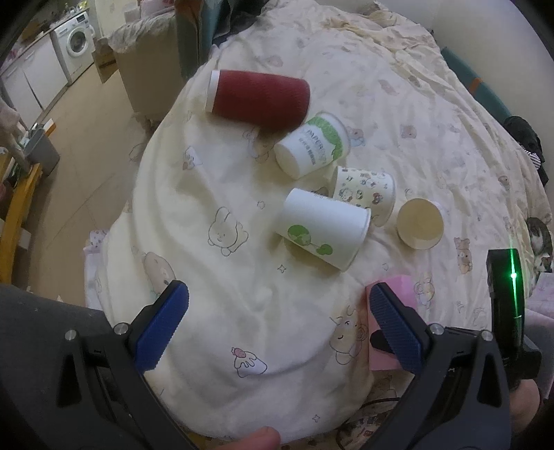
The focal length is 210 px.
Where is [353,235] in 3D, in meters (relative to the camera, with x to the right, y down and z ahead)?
(0.065, 0.011, 0.176)

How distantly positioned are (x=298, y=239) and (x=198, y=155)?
5.42 inches

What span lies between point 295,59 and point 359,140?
0.255 metres

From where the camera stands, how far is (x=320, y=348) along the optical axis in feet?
0.551

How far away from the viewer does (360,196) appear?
219mm

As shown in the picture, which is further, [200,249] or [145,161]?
[145,161]

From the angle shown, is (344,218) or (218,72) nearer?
(344,218)

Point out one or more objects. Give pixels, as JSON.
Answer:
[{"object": "yellow wooden rail", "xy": [17, 215]}, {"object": "washing machine", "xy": [78, 43]}, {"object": "green light", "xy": [514, 276]}, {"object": "cat", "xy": [540, 238]}]

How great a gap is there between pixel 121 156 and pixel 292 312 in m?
1.073

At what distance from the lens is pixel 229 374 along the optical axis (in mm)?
127

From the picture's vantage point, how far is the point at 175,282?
0.338ft

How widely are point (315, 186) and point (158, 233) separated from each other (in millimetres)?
192

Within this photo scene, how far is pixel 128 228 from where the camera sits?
0.639ft

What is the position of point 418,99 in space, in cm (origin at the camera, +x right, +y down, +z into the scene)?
(40.8, -35.9, 44.6)

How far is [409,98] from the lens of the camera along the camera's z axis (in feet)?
1.416

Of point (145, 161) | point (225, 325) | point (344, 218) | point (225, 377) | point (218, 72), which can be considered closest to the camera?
point (225, 377)

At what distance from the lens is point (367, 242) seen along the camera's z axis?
0.815 ft

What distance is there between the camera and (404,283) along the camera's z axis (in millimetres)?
185
